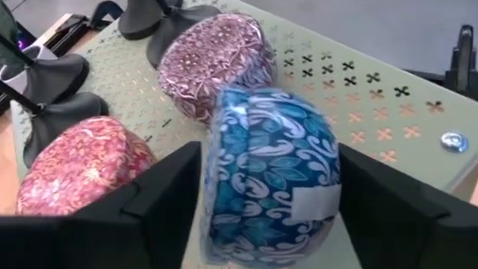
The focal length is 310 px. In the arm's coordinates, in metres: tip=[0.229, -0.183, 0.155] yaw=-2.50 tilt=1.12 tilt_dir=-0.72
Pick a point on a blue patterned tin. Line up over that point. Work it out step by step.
Blue patterned tin: pixel (268, 170)
Going straight down, the gripper lands at: (269, 155)
Error right in the image ≈ 0.006 m
Error up in the image ≈ -0.018 m
Image right, in the arm's axes = (cos(yaw), sin(yaw)) = (cos(-2.50), sin(-2.50)) = (-0.801, -0.598)
Image up, in the arm's axes = (-sin(yaw), cos(yaw)) = (0.598, -0.801)
Move = error right × image right + error up × image up = 0.006 × (-0.801, -0.598) + (-0.018) × (0.598, -0.801) = (-0.016, 0.011) m
New position = tip + move = (0.229, -0.183) + (-0.016, 0.011) = (0.213, -0.172) m
Distance to move = √((-0.016)² + 0.011²) = 0.019 m
Already lined up (within 0.02 m)? 0.019 < 0.02, so yes
